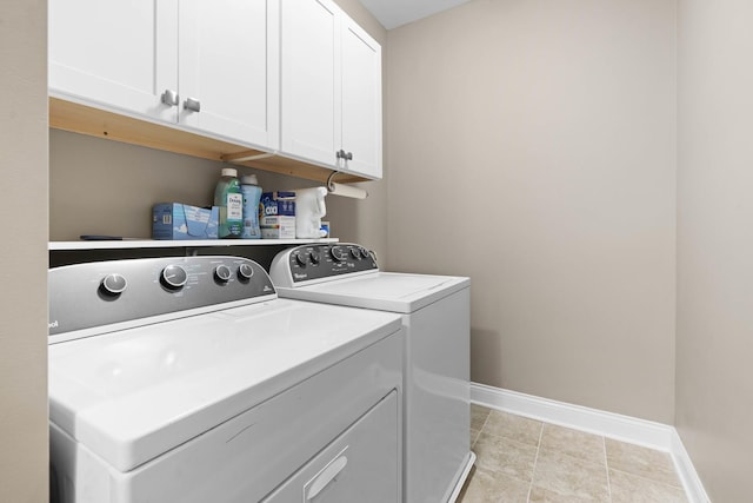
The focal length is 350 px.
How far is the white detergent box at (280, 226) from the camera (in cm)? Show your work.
Edge pixels: (260, 226), (295, 226)
Actual size ≈ 15.4 cm
Size in the image = 295 - 260 = 35 px
Depth = focal length * actual size / size in the image = 350 * 15.4 / 35 = 154.0 cm
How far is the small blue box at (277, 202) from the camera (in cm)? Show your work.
Edge pixels: (260, 204), (295, 204)
Actual size ≈ 15.5 cm
Size in the image = 295 - 260 = 35 px
Depth = focal length * actual size / size in the image = 350 * 15.5 / 35 = 155.0 cm
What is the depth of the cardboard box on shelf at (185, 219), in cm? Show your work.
Edge pixels: (151, 221), (218, 221)
Actual size ≈ 23.1 cm
Size in the image = 218 - 151 = 67 px
Depth = focal length * actual size / size in the image = 350 * 23.1 / 67 = 120.7 cm
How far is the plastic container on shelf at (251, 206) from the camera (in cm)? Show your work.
Edge pixels: (251, 174), (251, 238)
Actual size ≈ 26.4 cm
Size in the image = 238 - 174 = 64 px
Depth = focal length * actual size / size in the image = 350 * 26.4 / 64 = 144.4 cm
